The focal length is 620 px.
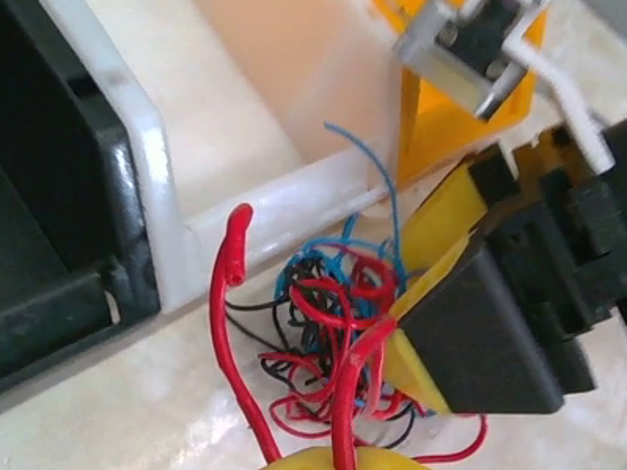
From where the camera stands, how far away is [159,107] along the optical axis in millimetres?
273

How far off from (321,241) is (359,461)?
0.609 ft

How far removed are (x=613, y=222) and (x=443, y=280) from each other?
0.169 feet

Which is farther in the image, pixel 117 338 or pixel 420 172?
pixel 420 172

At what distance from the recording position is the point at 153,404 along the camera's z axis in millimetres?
218

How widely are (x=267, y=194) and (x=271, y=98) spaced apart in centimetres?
8.4

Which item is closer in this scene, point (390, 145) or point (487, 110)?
point (487, 110)

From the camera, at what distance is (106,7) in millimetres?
285

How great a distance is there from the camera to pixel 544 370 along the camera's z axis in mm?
185

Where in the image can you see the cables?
(338, 296)

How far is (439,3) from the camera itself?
0.633 feet

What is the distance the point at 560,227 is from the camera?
186 millimetres

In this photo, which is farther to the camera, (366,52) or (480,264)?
(366,52)

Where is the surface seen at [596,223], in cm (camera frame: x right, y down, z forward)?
(8.2, -0.3, 17.6)

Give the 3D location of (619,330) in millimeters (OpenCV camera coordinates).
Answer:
(176, 55, 344)

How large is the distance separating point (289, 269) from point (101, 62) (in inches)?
4.23

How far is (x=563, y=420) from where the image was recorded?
29.7 centimetres

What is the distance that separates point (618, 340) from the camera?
1.115ft
